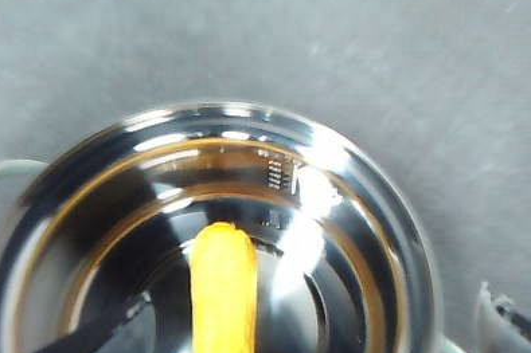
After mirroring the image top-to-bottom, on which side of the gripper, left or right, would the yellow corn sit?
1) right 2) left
2
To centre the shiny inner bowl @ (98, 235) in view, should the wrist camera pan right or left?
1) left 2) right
1
